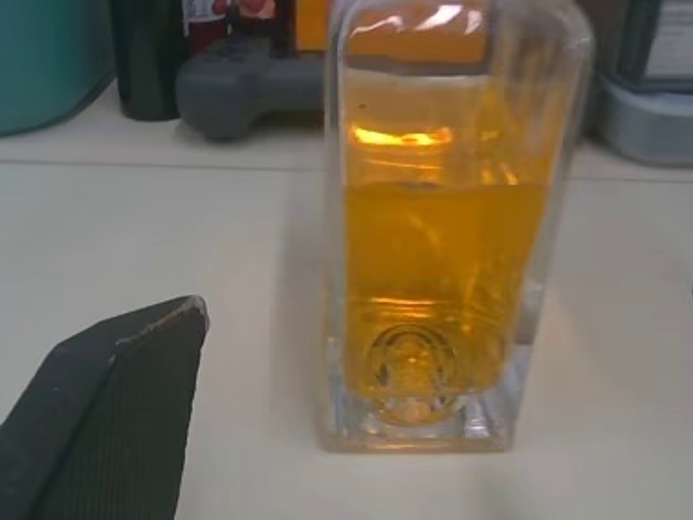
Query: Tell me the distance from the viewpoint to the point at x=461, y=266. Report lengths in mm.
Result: 166 mm or so.
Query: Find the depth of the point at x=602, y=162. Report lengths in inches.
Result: That's 14.2 in.
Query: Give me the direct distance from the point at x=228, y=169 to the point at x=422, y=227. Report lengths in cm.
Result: ~19.7 cm
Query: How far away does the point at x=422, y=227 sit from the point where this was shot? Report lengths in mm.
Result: Estimated at 161 mm.
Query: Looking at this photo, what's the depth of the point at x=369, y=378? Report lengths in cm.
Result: The point at x=369, y=378 sits about 18.4 cm away.
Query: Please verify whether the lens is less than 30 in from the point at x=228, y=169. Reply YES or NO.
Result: YES
